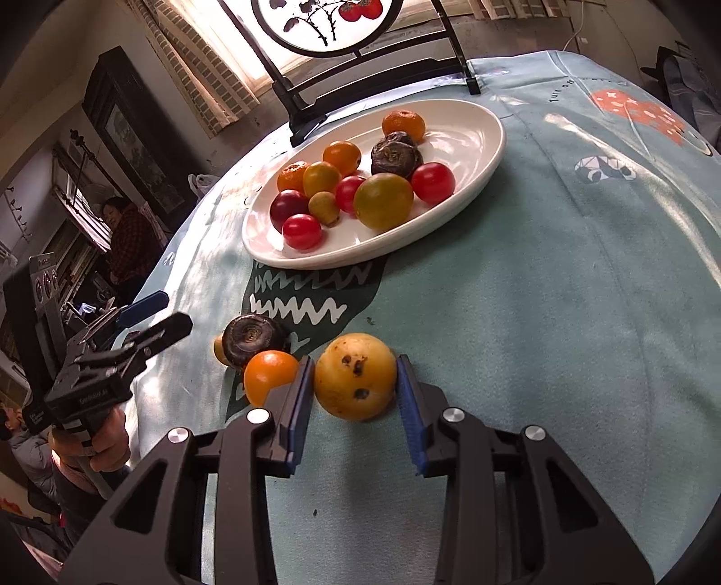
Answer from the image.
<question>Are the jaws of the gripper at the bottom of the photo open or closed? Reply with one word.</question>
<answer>Open</answer>
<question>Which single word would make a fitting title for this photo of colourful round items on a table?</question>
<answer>Produce</answer>
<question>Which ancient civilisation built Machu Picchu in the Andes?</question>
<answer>Machu Picchu was built by the Inca civilisation.</answer>
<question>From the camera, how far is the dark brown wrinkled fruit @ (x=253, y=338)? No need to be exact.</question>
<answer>166 millimeters</answer>
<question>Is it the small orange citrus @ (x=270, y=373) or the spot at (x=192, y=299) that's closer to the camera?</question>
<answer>the small orange citrus @ (x=270, y=373)</answer>
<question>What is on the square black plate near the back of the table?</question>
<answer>The plate is actually white and oval, and it holds a mix of small round fruits or vegetables and a dark wrinkled item.</answer>
